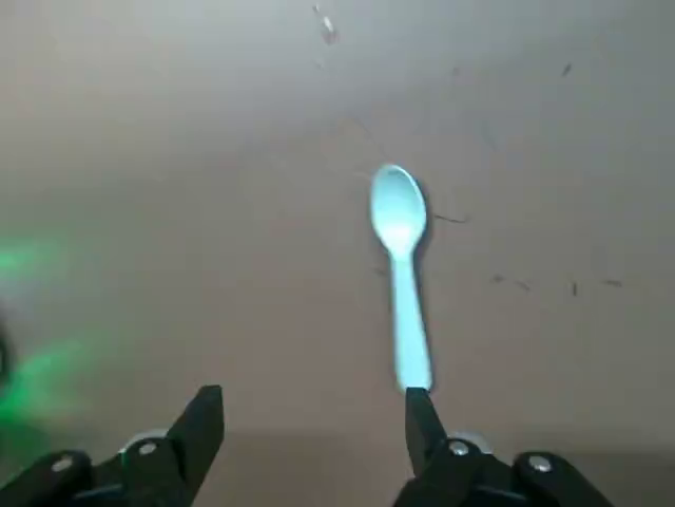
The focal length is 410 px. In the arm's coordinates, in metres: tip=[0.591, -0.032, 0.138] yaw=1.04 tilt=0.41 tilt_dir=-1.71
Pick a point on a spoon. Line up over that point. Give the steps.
Spoon: at (402, 275)
Going straight down, the gripper lands at: (400, 287)
Offset right in the picture ~ 0.001 m
Offset up in the picture ~ 0.010 m
Picture right, in the arm's axes = (cos(yaw), sin(yaw)) = (cos(1.04), sin(1.04)) = (0.506, 0.862)
Picture up, in the arm's axes = (-sin(yaw), cos(yaw)) = (-0.862, 0.506)
Move = offset right * picture right + offset up * picture up = 0.001 * (0.506, 0.862) + 0.010 * (-0.862, 0.506) = (-0.008, 0.006) m
Target = tip + move = (0.591, -0.032) + (-0.008, 0.006) = (0.583, -0.026) m
Length of the move = sqrt((-0.008)**2 + 0.006**2) = 0.010 m
Already lined up (within 0.02 m)? 0.010 < 0.02, so yes
